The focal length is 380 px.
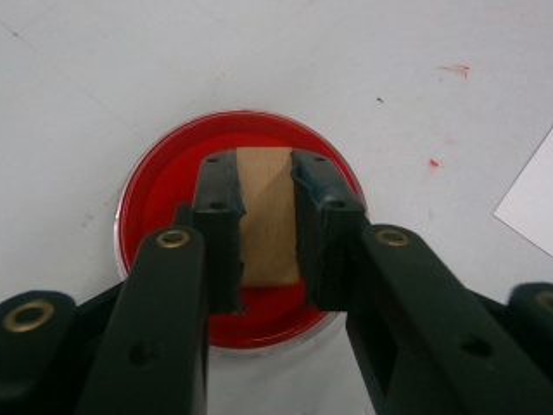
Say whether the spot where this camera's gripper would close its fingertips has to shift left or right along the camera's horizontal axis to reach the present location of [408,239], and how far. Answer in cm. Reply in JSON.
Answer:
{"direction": "right", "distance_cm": 3.2}

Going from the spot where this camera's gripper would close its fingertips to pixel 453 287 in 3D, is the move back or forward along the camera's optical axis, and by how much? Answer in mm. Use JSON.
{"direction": "back", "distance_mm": 41}

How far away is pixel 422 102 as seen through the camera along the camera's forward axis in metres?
0.150

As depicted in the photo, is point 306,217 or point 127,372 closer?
point 127,372

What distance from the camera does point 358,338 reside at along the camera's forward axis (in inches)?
3.19

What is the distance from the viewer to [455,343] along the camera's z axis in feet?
0.181

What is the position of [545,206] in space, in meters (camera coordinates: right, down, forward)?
(0.095, 0.000, 0.141)

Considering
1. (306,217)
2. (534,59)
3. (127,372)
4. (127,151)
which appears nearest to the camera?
(127,372)

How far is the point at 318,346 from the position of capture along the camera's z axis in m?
0.121

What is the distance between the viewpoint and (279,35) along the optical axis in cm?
15.5

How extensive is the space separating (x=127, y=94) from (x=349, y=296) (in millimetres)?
113

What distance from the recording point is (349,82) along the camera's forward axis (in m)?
0.151

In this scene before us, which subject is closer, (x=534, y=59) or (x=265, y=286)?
(x=265, y=286)

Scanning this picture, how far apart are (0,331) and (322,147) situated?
101 millimetres

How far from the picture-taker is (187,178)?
121 mm

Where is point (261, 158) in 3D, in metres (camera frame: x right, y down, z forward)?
(-0.004, -0.014, 0.104)

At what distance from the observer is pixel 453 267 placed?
0.132 metres

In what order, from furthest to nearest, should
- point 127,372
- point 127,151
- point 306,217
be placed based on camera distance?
point 127,151, point 306,217, point 127,372

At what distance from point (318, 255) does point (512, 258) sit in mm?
87

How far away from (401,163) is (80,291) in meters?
0.122

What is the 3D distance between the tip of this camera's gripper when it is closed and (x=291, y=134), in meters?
0.029

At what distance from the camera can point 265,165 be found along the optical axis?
0.103 m

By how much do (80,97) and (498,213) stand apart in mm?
161

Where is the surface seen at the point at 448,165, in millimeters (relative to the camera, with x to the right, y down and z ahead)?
(63, -16, 143)

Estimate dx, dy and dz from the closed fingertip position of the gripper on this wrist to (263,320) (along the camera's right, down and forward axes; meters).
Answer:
(0.001, 0.038, 0.002)

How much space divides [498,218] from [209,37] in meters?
0.129

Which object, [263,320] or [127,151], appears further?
[127,151]
